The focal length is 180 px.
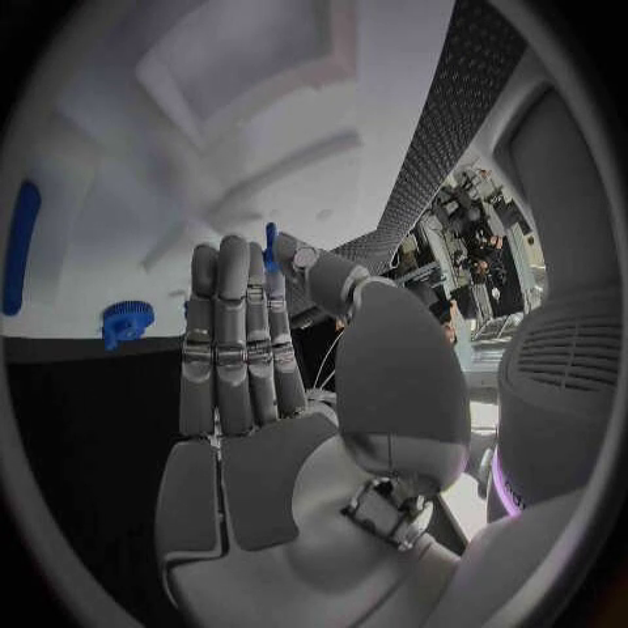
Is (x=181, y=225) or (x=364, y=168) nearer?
(x=181, y=225)

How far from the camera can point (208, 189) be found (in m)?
0.08

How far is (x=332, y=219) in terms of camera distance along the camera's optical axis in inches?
6.58

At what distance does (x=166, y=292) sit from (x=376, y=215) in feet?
0.83

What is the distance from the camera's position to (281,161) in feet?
0.29

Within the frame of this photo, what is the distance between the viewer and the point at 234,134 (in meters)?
0.06

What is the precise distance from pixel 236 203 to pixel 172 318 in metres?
0.19

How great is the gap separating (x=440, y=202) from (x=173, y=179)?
8.741ft

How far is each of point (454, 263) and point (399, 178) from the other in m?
2.51

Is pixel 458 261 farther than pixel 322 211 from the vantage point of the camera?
Yes

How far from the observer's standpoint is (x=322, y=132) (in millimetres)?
80

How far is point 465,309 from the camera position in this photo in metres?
1.93

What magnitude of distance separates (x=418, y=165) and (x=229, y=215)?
0.18m

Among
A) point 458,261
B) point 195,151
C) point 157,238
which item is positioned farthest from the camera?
point 458,261

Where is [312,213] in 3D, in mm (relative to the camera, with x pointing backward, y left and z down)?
(-143, -2, -69)

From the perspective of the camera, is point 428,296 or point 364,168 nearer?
point 364,168

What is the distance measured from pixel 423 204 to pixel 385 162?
16.2 centimetres

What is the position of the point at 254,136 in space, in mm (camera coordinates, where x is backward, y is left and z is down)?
(-69, 28, -71)

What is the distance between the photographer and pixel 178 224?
0.298ft

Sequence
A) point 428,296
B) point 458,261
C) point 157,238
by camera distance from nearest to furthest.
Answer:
point 157,238 < point 428,296 < point 458,261

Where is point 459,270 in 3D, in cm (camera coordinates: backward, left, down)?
(-194.0, -215.2, -49.1)

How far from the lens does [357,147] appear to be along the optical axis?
9.6 cm

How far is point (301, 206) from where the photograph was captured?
127 mm
